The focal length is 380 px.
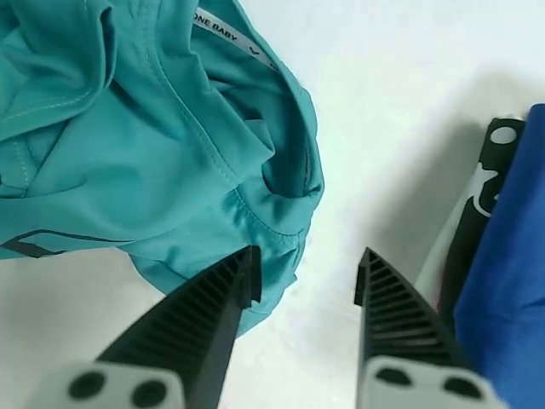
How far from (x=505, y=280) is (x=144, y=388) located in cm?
14.8

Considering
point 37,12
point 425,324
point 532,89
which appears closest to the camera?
point 425,324

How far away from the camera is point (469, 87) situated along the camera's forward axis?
0.214 meters

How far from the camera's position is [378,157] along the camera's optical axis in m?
0.218

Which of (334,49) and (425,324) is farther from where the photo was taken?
(334,49)

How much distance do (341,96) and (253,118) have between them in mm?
50

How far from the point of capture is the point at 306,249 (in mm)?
226

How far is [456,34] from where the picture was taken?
0.209 m

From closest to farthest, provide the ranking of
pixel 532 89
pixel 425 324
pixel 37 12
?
pixel 425 324 → pixel 37 12 → pixel 532 89

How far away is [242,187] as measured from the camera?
212mm

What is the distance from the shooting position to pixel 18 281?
0.734 feet

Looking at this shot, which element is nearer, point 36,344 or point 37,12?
point 37,12

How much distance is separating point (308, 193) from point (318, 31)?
0.087 m

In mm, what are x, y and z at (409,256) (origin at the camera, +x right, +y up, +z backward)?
(75, -30, -228)

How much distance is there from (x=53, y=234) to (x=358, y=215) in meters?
0.160

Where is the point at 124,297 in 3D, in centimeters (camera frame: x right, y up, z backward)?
(-9.3, -5.5, -22.7)

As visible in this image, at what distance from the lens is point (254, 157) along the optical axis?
19.5 centimetres

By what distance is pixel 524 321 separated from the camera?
15.3cm

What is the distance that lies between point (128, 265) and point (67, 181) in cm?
6.0

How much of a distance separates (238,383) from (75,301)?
110 millimetres

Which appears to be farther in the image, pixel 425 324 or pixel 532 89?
pixel 532 89

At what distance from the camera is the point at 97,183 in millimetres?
189

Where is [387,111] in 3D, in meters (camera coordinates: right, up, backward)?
(0.059, 0.052, -0.214)
